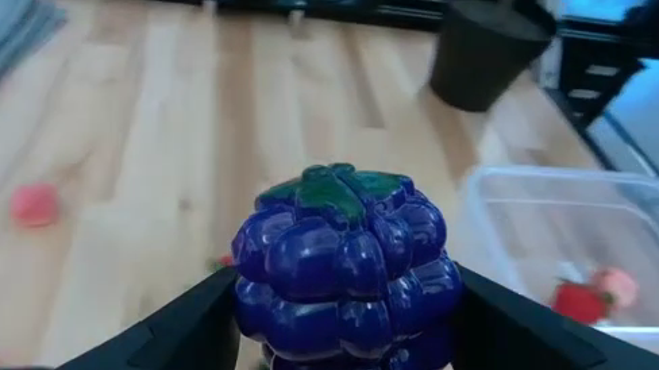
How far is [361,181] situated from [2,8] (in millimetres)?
499

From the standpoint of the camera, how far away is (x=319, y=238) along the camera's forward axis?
0.079 m

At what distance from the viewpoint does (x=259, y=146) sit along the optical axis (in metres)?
0.389

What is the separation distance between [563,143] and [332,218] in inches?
19.27

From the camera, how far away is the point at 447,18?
1.499ft

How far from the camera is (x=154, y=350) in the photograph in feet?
0.200

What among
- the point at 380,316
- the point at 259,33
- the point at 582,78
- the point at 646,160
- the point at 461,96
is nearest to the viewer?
the point at 380,316

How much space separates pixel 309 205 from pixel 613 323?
1.137ft

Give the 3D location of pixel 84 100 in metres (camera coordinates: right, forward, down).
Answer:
(-0.221, 0.381, -0.076)

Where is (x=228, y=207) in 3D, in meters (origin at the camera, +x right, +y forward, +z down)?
(-0.078, 0.334, 0.017)

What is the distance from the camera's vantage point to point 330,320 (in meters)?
0.077

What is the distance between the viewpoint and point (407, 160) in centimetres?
42.1

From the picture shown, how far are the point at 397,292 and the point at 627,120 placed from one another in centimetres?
270.1

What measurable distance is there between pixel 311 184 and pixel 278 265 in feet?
0.070

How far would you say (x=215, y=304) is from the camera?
80 mm

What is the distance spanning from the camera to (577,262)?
0.376 meters

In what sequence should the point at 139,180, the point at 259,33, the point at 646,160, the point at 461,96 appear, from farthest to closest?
the point at 646,160
the point at 259,33
the point at 461,96
the point at 139,180

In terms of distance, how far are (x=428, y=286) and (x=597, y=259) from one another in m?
0.367

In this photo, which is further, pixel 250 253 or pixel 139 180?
pixel 139 180

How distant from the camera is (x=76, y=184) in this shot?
316 mm

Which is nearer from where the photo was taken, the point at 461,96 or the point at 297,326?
the point at 297,326

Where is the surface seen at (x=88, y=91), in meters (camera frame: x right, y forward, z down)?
(-0.223, 0.391, -0.087)
